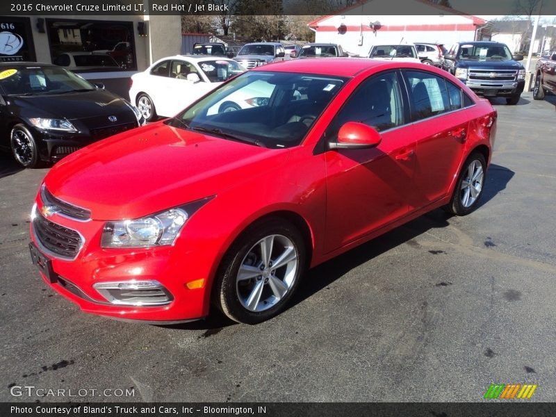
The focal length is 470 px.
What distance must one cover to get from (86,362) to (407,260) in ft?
8.82

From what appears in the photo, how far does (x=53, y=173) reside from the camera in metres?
3.30

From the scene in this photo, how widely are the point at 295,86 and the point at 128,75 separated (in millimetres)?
11436

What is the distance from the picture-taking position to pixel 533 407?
2490 millimetres

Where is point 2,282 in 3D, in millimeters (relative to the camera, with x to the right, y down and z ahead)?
(-2125, 571, 3613)

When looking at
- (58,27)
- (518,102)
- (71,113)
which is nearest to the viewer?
(71,113)

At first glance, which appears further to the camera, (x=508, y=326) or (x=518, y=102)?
(x=518, y=102)

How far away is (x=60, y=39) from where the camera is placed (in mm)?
12344

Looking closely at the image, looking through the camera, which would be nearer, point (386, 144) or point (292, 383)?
point (292, 383)

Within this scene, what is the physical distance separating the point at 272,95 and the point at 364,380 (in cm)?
235

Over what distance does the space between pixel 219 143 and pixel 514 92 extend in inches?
544

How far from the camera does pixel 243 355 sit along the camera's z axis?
2.84m

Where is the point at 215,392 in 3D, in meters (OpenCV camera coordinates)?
(-0.34, 1.00, 2.55)

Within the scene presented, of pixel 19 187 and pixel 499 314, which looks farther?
pixel 19 187

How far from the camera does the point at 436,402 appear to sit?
2.51 m

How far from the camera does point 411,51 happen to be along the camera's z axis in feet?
67.3

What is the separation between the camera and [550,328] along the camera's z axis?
125 inches

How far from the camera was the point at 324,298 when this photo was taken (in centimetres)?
349

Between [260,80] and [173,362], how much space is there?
253 cm

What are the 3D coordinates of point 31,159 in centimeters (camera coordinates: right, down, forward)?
(-351, -70, 667)

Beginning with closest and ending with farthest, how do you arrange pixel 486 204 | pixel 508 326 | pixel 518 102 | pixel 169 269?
pixel 169 269 < pixel 508 326 < pixel 486 204 < pixel 518 102

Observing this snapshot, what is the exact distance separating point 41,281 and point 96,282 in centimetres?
131

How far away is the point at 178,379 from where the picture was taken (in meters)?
2.63
